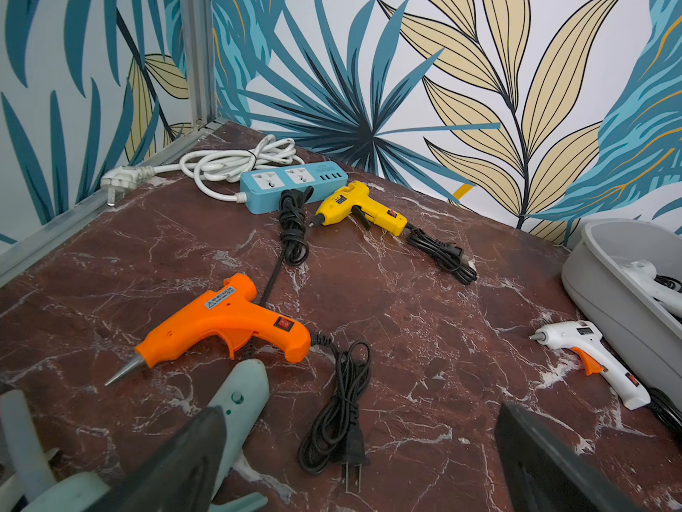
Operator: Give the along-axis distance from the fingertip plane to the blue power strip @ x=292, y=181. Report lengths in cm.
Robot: That'd be 34.1 centimeters.
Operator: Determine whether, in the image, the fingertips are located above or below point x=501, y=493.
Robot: In the image, the fingertips are above point x=501, y=493.
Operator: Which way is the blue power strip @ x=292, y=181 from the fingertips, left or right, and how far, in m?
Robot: 0.094 meters to the left or so.
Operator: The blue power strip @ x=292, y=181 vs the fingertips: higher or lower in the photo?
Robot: The blue power strip @ x=292, y=181 is higher in the photo.
